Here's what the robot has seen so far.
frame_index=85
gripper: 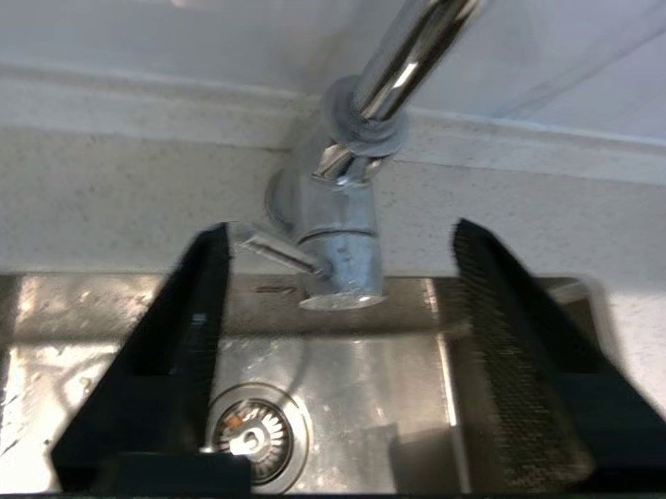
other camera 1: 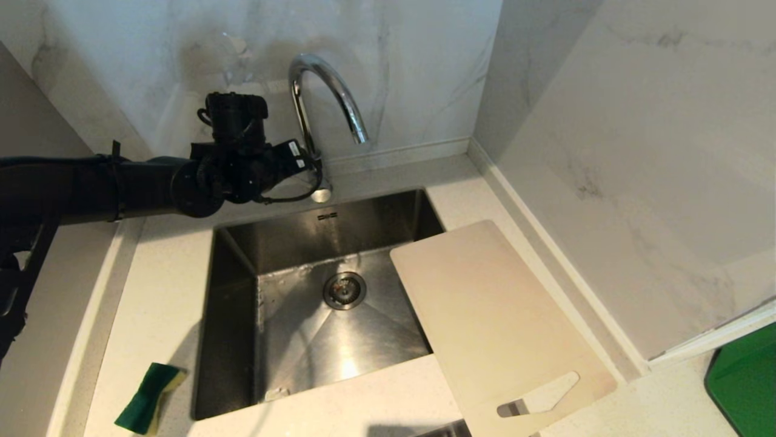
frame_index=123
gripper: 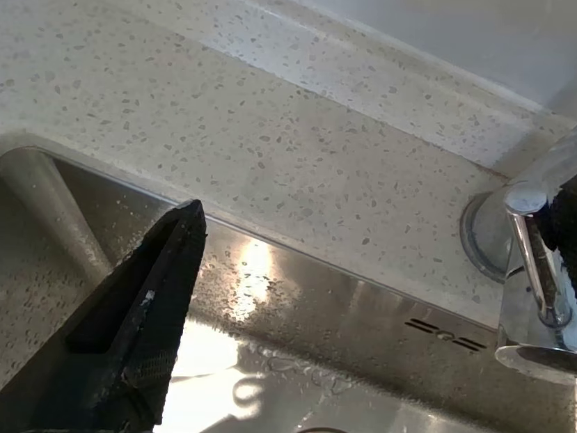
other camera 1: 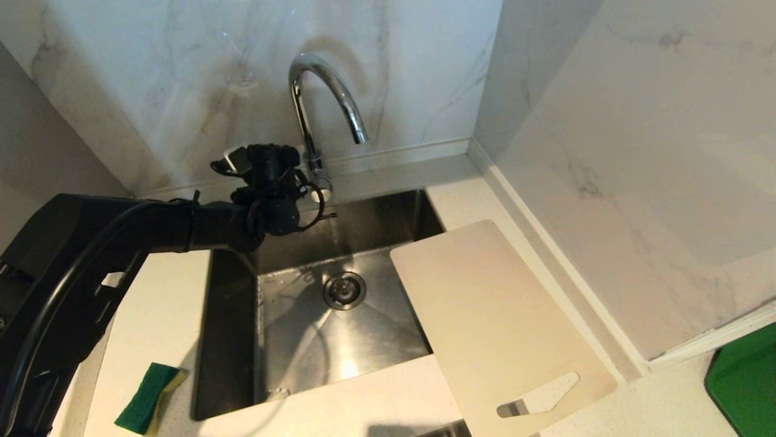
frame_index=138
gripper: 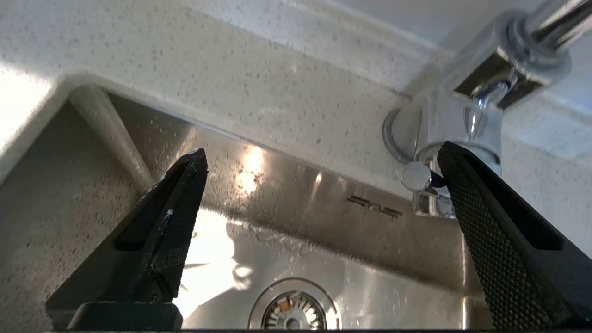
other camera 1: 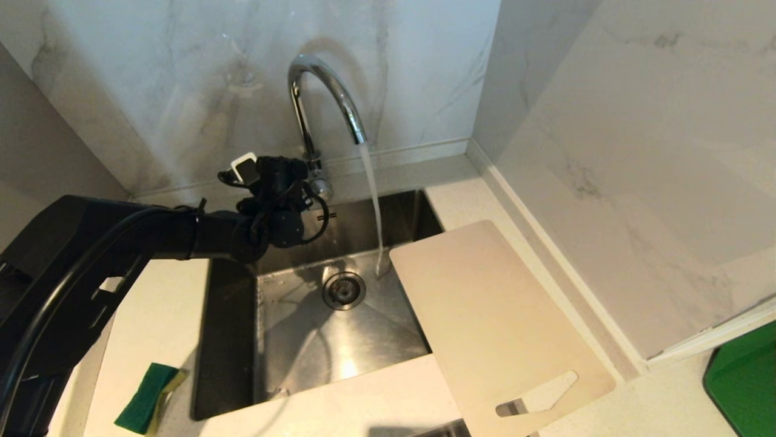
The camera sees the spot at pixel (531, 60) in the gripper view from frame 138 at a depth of 17.5 centimetres.
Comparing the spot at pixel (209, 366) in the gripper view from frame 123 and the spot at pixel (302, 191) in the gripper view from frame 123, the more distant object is the spot at pixel (209, 366) in the gripper view from frame 123.
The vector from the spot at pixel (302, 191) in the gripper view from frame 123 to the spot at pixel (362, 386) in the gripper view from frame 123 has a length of 25.7 centimetres.
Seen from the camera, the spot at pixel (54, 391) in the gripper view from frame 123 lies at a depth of 7.2 centimetres.
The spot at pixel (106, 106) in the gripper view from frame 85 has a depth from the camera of 27.8 centimetres.
